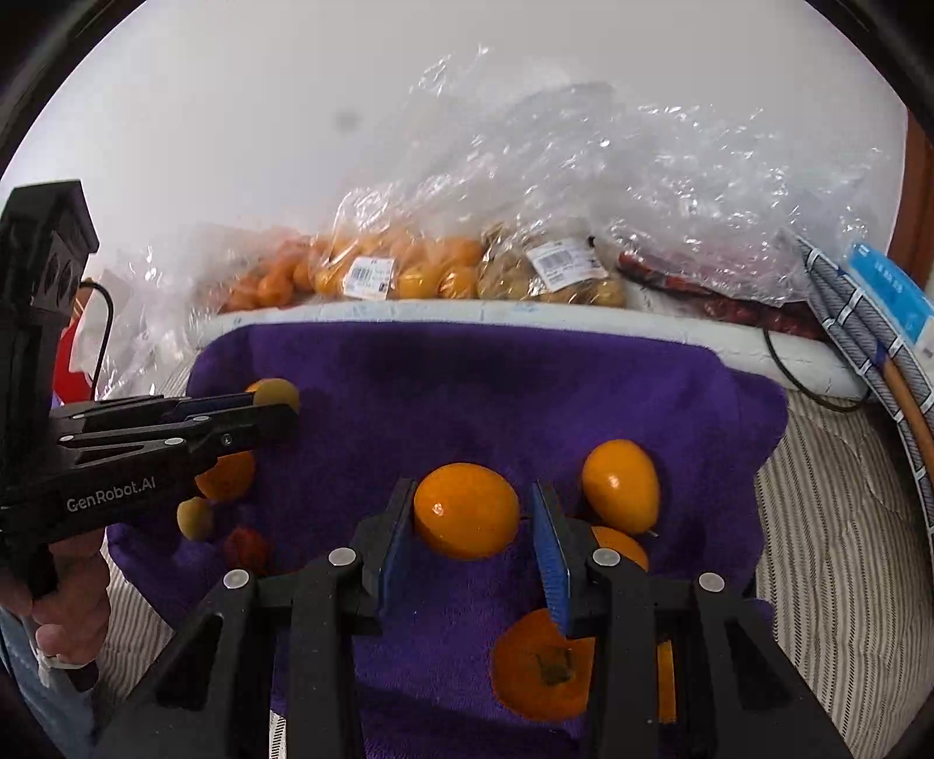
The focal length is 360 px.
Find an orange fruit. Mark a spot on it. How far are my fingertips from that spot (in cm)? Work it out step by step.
Where the fingertips would meet: at (476, 496), depth ≈ 12.9 cm
Orange fruit: at (466, 509), depth ≈ 9.9 cm
Ahead = object depth - fingertip depth = 9.9 - 12.9 = -3.0 cm
Right of the fingertips ≈ -0.3 cm
Down from the fingertips ≈ -0.4 cm
Total distance = sqrt(ahead^2 + right^2 + down^2) = sqrt((-3.0)^2 + (-0.3)^2 + (-0.4)^2) = 3.0 cm
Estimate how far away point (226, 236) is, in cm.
26.2
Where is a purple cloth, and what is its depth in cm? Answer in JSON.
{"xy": [467, 386], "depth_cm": 20.8}
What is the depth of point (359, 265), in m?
0.290
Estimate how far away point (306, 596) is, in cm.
6.0
